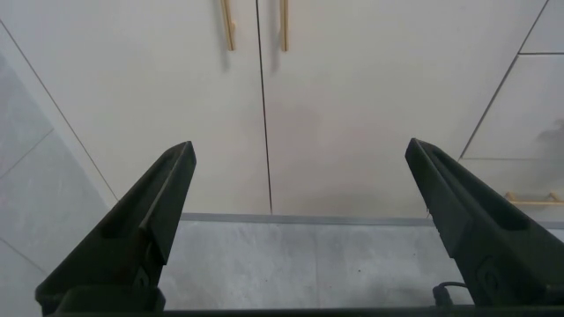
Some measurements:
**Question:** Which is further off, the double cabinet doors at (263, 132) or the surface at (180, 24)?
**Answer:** The double cabinet doors at (263, 132), it's more distant.

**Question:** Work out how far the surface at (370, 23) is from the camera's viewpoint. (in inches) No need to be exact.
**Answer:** Close to 16 in.

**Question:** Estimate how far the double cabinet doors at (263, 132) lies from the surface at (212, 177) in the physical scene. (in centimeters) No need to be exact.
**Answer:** Close to 17 cm.

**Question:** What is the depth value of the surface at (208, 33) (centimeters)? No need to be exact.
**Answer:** Roughly 43 cm from the viewpoint.

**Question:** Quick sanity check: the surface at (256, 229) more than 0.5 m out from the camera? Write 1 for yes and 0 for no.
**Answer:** 1

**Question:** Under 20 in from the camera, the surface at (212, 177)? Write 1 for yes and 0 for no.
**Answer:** 0

